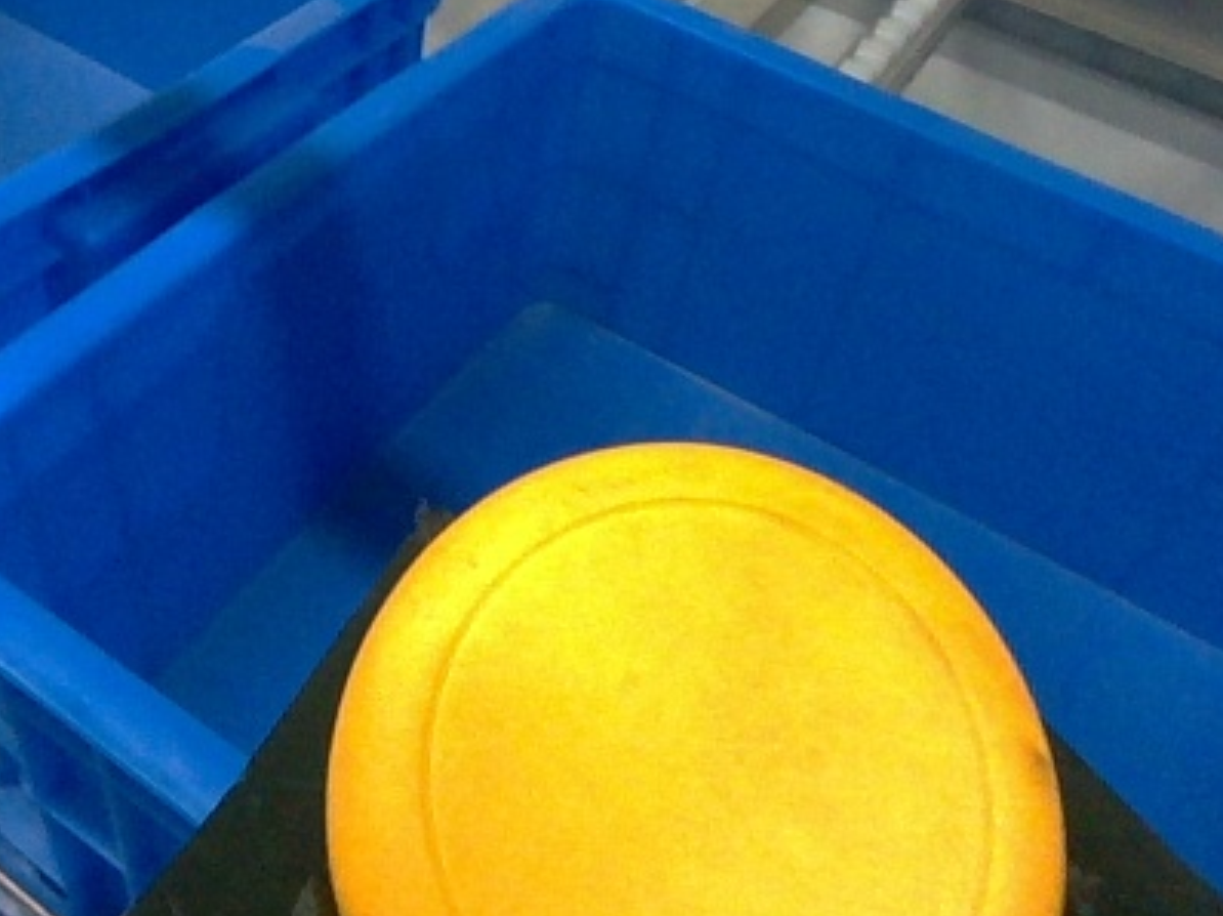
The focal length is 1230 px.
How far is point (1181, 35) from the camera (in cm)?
94.0
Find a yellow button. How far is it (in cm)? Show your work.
Pixel: (692, 733)
Edge pixels: (336, 722), (1040, 722)
Apparent size = 1040 - 336 = 704 px
Real size ≈ 3.8 cm
Distance = focal length * real size / apparent size = 1230 * 3.8 / 704 = 6.6 cm
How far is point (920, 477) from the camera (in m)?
0.493
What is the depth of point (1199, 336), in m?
0.398
